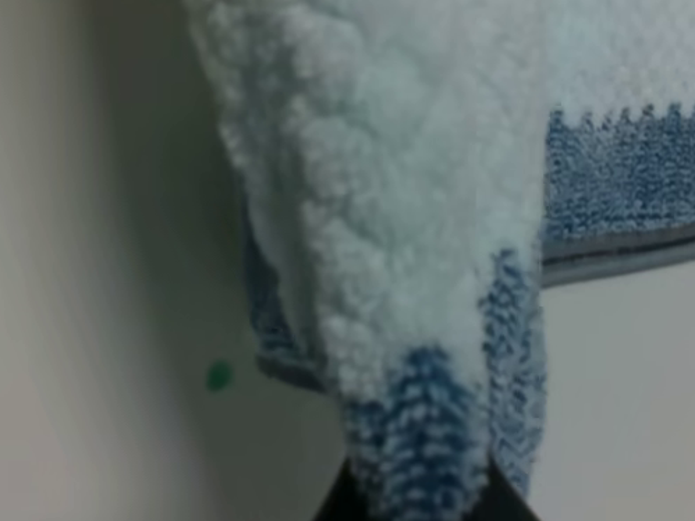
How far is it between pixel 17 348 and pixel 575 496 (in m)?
0.169

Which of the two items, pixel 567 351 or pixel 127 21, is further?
pixel 567 351

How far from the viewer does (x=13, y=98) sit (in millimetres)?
206

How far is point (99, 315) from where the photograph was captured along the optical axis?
0.220 m

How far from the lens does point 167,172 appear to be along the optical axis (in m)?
0.216

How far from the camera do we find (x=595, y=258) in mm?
242

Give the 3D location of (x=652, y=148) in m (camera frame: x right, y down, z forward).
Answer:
(0.084, -0.031, 0.232)

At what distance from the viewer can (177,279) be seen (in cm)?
22.2

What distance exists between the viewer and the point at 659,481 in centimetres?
27.2

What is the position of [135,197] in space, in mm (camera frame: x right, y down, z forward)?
(-53, -16, 216)

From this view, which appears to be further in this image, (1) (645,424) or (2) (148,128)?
(1) (645,424)

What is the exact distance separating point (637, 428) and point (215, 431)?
13.2 cm

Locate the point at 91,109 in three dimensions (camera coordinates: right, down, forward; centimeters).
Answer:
(-6.2, -3.7, 21.0)

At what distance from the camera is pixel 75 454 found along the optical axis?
22.5 cm

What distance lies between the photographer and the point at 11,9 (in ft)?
0.665

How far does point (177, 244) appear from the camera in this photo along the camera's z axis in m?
0.221

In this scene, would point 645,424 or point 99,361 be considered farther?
point 645,424

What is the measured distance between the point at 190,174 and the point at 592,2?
0.114 m

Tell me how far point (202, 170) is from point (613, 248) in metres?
0.116

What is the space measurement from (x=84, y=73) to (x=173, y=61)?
0.069ft
